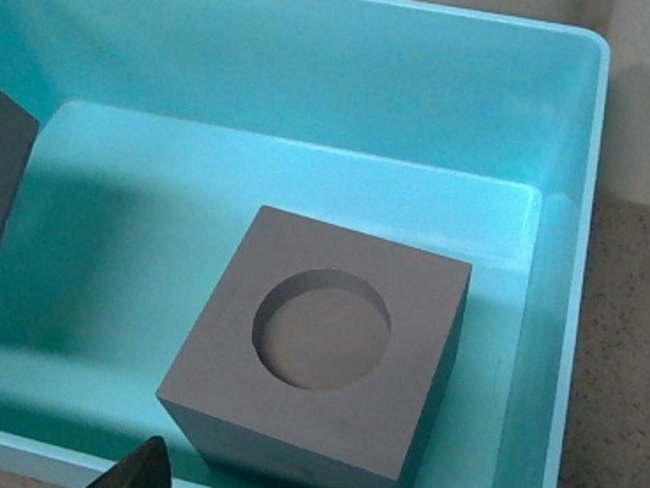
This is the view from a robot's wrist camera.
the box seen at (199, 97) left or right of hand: left
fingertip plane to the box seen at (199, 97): 331 mm
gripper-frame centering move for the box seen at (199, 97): left: 117 mm / down: 32 mm
